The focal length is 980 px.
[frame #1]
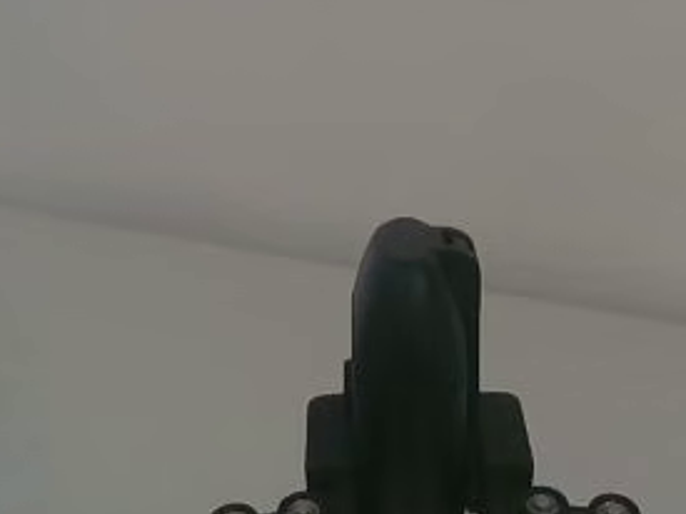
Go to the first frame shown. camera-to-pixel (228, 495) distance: 381 mm
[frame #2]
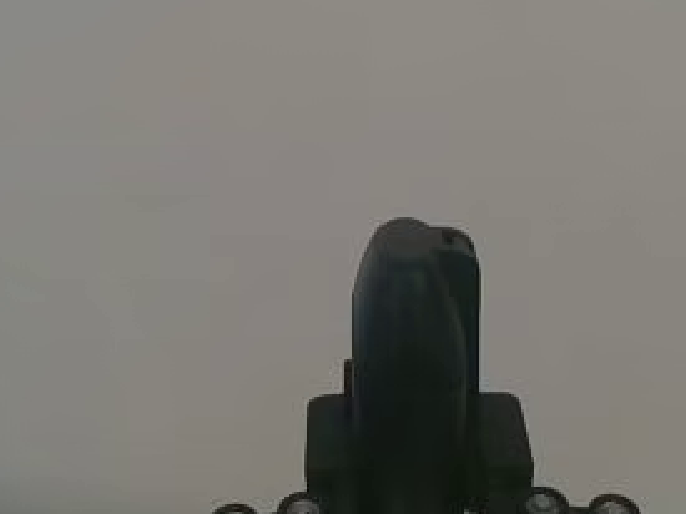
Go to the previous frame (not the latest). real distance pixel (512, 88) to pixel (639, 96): 62 mm
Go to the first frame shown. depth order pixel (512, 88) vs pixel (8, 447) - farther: pixel (512, 88)
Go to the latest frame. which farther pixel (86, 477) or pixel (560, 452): pixel (86, 477)
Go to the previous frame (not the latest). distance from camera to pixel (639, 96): 472 mm
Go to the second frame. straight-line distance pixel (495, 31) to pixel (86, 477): 374 mm
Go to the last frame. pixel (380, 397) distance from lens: 153 mm
